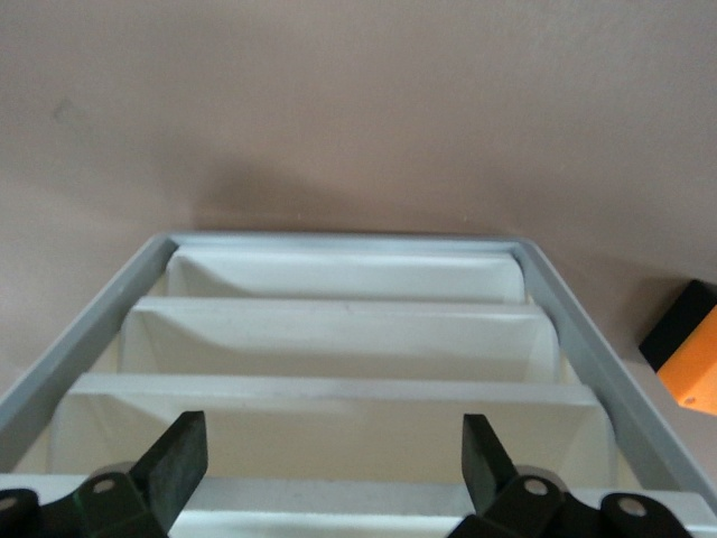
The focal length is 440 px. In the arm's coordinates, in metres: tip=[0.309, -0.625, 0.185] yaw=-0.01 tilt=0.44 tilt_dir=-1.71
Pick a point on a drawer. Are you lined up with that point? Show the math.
Drawer: pixel (337, 499)
Going straight down, the gripper lands at: (334, 438)
Offset right in the image ≈ 0.003 m
Offset up in the image ≈ -0.002 m
Image right, in the arm's axes = (cos(yaw), sin(yaw)) = (cos(-0.01), sin(-0.01)) = (1.000, -0.010)
Image up, in the arm's axes = (-sin(yaw), cos(yaw)) = (0.010, 1.000)
Move = offset right × image right + offset up × image up = 0.003 × (1.000, -0.010) + (-0.002) × (0.010, 1.000) = (0.003, -0.002) m
Target = tip + move = (0.309, -0.625) + (0.003, -0.002) = (0.312, -0.627) m
Length of the move = √(0.003² + (-0.002)²) = 0.004 m
Lined up (within 0.02 m)? 0.004 < 0.02, so yes
